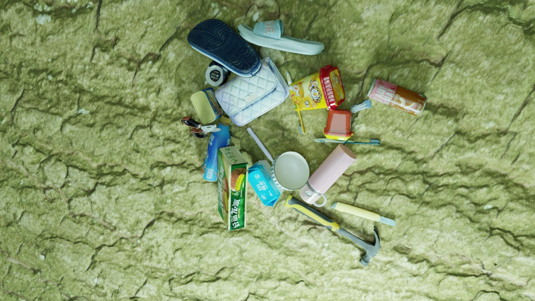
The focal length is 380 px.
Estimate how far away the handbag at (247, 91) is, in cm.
111.3
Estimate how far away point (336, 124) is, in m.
1.03
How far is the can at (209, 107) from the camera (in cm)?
115.4
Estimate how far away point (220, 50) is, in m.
1.04
